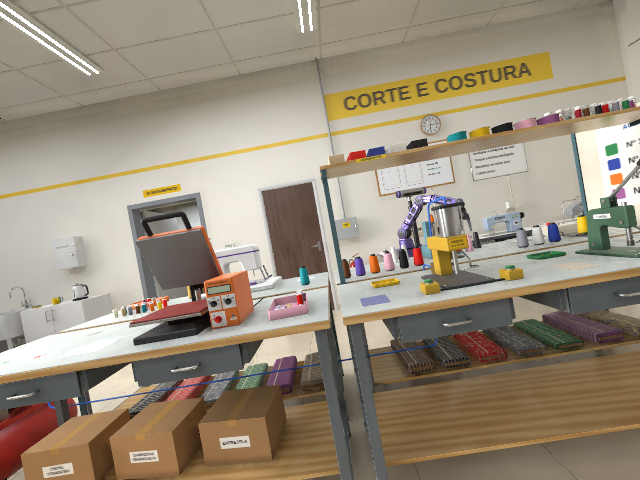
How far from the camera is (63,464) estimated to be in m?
1.255

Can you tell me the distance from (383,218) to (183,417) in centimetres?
348.7

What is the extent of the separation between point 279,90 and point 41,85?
3160 mm

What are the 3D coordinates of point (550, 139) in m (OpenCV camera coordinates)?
(3.424, -1.493, 4.093)

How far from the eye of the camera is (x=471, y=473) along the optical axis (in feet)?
3.990

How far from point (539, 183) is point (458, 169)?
1212 mm

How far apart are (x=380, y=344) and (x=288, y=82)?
12.717 ft

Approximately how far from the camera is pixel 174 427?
125.4 centimetres

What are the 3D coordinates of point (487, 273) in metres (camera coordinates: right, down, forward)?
(0.753, 0.151, 1.239)

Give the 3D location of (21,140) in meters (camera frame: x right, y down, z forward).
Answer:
(-4.671, -1.557, 4.312)

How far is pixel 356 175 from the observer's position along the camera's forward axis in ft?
13.711

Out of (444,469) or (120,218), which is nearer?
(444,469)

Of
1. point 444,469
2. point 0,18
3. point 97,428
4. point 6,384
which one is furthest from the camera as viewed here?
point 0,18

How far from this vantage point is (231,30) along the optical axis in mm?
3343

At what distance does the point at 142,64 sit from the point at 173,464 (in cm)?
443.5

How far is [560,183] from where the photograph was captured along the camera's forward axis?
4.099 meters

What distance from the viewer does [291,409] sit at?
156.7 cm

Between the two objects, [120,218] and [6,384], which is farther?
[120,218]

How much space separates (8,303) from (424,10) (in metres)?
7.480

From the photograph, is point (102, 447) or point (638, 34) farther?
point (638, 34)

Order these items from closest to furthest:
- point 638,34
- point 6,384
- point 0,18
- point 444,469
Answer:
point 6,384 < point 444,469 < point 0,18 < point 638,34

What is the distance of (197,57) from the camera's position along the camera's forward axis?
3.689 m

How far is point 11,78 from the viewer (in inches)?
136.87
